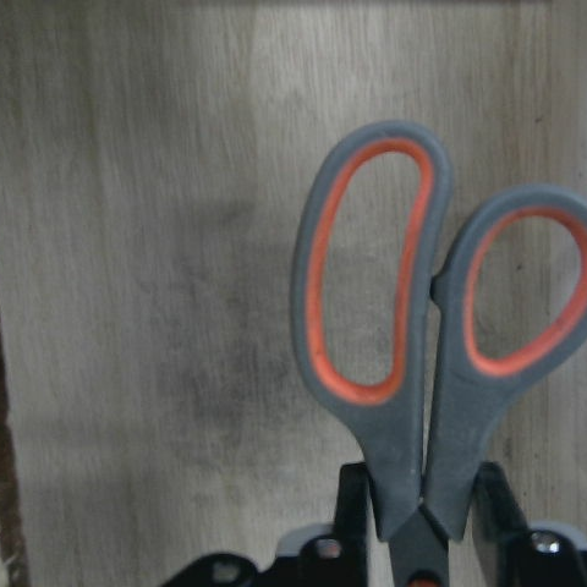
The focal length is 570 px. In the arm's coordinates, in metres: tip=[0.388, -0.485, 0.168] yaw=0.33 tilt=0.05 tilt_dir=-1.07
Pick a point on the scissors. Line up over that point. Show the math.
Scissors: at (449, 330)
Where the gripper would land: (420, 499)
Gap right in the image ≈ 0.005 m
Gap up in the image ≈ 0.053 m
Image right, in the arm's axes = (cos(yaw), sin(yaw)) = (cos(0.33), sin(0.33)) = (0.946, 0.324)
Image up, in the arm's axes = (-sin(yaw), cos(yaw)) = (-0.324, 0.946)
Move = gap right × image right + gap up × image up = 0.005 × (0.946, 0.324) + 0.053 × (-0.324, 0.946) = (-0.012, 0.052) m
Target = tip + move = (0.388, -0.485) + (-0.012, 0.052) = (0.376, -0.433) m
Length of the move = √((-0.012)² + 0.052²) = 0.053 m
Lined up before the move (within 0.02 m)? 0.053 ≥ 0.02, so no
